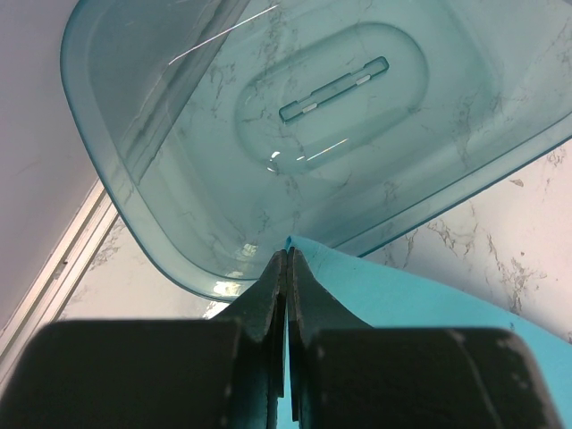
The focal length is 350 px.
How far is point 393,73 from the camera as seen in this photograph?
0.312 metres

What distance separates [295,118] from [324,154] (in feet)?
0.135

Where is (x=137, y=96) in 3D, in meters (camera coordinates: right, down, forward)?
(-0.130, -0.101, 0.295)

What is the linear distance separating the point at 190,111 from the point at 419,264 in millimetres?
241

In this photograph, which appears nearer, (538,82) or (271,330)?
(271,330)

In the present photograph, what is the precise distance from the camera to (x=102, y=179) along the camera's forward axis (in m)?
0.222

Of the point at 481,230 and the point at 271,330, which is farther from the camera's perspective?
the point at 481,230

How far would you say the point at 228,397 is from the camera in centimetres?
3.2

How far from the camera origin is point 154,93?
0.308 m

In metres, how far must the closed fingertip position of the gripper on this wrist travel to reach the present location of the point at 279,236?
0.152

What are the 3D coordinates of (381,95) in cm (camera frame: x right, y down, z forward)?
(8.0, -10.7, 31.1)

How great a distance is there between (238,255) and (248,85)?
150 mm

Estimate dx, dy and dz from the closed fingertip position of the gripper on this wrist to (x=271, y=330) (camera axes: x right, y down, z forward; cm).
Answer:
(-0.2, 0.5, -7.8)

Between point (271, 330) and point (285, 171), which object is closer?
point (271, 330)

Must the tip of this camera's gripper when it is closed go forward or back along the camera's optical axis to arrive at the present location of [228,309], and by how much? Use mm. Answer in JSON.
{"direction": "back", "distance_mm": 62}

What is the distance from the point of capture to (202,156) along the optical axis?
30.6cm

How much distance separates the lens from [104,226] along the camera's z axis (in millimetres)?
303

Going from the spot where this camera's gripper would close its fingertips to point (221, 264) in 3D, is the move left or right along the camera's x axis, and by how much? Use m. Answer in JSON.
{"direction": "left", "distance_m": 0.058}

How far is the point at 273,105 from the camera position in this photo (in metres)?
0.310

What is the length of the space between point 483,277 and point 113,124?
12.52 inches

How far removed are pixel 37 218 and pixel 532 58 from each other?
0.454 meters

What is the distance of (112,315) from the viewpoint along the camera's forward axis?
29.7 cm

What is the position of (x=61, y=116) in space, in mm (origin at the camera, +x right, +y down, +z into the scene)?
(-176, -76, 265)

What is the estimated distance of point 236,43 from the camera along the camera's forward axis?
12.37 inches

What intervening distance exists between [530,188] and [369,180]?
0.142 metres
